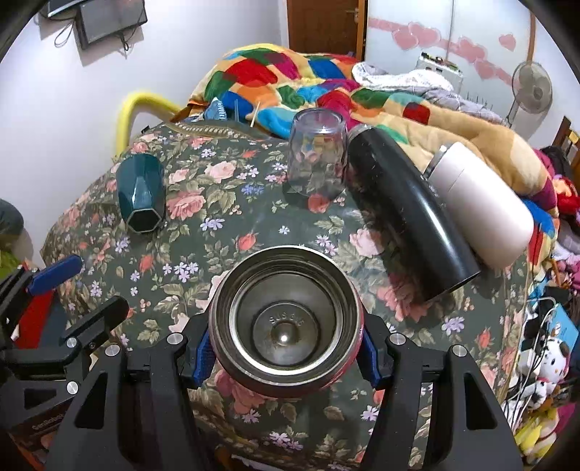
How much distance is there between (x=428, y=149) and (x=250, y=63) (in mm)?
610

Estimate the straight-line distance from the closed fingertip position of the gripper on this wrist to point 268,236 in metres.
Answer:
0.11

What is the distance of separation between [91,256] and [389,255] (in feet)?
1.56

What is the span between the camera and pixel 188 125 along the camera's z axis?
1.925 feet

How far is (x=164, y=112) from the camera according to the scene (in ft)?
3.77

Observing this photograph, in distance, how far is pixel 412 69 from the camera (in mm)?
1228

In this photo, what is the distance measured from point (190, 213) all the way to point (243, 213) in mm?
72

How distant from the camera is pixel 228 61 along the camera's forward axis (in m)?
0.60

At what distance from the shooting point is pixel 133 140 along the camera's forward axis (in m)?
1.03

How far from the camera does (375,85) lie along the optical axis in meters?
0.63

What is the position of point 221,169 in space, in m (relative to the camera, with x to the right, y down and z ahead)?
(-0.087, -0.100, 0.299)

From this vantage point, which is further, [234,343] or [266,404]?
[266,404]

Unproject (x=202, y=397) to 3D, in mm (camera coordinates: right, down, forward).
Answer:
(-70, 137, 149)

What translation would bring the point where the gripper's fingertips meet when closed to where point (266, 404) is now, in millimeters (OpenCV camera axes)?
(-14, 97, 16)

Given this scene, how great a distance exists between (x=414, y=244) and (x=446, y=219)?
37 millimetres

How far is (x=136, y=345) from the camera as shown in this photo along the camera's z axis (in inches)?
6.89

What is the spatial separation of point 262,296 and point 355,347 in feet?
0.14

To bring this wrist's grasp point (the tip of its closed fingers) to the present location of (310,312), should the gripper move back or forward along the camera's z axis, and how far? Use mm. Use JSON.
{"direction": "back", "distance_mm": 41}

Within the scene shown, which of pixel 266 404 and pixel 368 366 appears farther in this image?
pixel 266 404

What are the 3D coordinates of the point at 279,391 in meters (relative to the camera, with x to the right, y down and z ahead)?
(-0.001, 0.055, 0.068)

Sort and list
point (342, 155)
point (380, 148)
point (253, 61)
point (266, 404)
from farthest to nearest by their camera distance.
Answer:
1. point (253, 61)
2. point (342, 155)
3. point (380, 148)
4. point (266, 404)

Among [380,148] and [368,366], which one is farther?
[380,148]

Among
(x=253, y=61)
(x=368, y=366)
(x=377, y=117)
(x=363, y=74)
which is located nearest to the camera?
(x=368, y=366)

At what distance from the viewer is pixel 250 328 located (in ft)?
0.28

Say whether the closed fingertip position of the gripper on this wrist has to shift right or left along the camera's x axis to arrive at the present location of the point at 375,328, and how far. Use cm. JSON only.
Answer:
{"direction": "right", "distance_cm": 3.8}

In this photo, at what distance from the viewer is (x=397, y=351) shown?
0.07 metres

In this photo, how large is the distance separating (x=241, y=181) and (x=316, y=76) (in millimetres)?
727
